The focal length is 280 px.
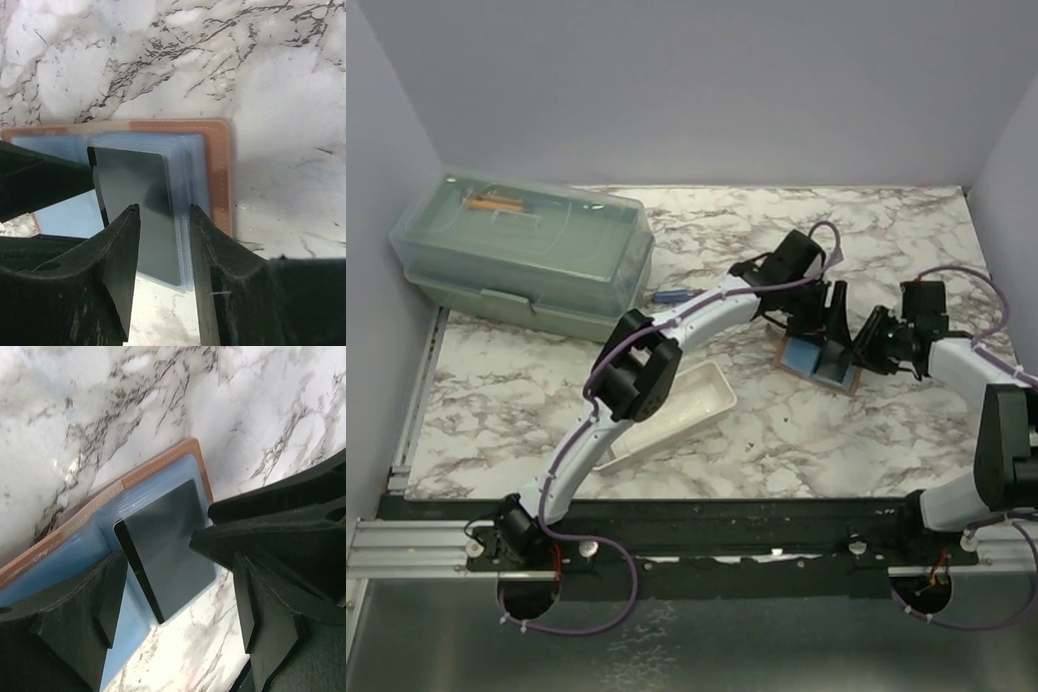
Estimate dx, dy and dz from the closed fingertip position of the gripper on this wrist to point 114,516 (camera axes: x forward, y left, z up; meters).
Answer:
(-0.004, 0.033, 0.022)

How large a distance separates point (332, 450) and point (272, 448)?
14.3 centimetres

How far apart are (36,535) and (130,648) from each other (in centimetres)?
9.1

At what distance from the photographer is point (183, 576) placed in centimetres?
18.5

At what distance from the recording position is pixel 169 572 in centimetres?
17.7

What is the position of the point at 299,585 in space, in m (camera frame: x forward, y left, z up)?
(0.130, -0.060, -0.031)

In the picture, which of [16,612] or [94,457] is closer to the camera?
[16,612]

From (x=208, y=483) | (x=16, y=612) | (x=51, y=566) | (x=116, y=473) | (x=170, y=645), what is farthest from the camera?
(x=170, y=645)

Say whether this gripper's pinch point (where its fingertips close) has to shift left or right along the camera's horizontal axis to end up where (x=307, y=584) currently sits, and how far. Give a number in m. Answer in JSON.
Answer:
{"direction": "right", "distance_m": 0.061}

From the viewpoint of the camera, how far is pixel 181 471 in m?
0.163

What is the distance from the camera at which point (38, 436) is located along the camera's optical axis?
12.8 cm

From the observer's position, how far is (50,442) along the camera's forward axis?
0.432 feet

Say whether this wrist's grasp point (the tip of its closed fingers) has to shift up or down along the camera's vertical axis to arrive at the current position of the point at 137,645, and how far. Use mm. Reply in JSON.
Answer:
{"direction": "down", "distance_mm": 61}

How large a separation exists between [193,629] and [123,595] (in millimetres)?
110

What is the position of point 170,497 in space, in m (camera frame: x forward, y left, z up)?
(0.160, 0.001, 0.012)

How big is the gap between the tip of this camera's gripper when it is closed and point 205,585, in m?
0.063

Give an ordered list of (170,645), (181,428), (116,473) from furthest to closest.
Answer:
(170,645) > (181,428) > (116,473)

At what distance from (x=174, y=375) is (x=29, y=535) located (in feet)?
0.382

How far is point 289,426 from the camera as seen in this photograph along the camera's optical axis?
0.260m

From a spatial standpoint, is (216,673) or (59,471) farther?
(216,673)

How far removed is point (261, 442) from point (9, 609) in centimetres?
21.9

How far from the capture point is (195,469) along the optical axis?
0.169m

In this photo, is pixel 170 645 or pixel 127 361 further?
pixel 170 645

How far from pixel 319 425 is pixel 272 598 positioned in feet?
0.921

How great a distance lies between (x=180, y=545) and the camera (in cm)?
17.5

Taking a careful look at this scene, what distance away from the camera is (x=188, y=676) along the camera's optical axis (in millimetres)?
263

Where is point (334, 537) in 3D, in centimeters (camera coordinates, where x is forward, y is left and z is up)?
(11.7, -7.0, -0.8)
